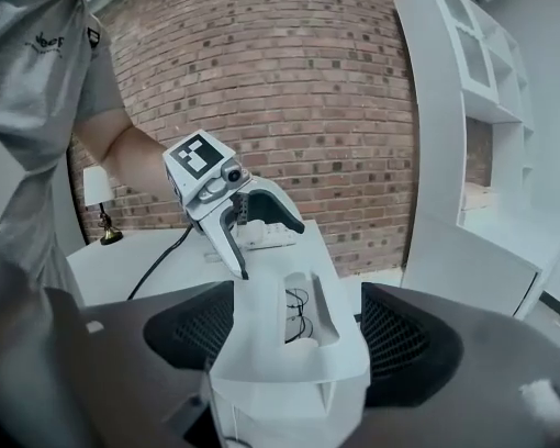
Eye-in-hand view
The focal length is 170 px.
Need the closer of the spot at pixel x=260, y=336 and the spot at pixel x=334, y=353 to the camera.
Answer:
the spot at pixel x=334, y=353
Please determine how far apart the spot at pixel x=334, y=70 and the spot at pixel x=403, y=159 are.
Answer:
54.2 cm
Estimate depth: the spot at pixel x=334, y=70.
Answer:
51.6 cm
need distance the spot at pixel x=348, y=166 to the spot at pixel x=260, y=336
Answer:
70.2 cm
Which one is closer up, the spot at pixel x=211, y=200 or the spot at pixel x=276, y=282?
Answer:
the spot at pixel x=211, y=200
